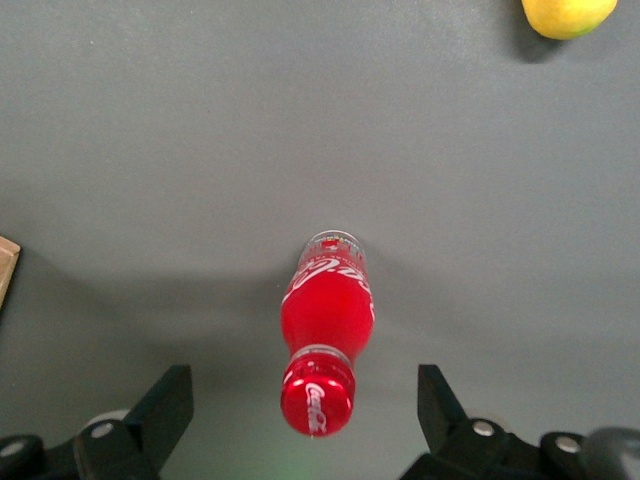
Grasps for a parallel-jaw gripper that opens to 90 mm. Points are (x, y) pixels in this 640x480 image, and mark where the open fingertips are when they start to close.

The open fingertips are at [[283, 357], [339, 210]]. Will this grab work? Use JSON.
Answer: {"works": false, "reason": "finger_hits_object"}

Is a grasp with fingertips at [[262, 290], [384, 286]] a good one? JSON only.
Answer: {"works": false, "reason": "misses"}

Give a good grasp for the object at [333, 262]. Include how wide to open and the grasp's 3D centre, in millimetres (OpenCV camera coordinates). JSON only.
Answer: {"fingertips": [[262, 341], [380, 346]], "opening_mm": 53, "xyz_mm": [-1, 46, 171]}

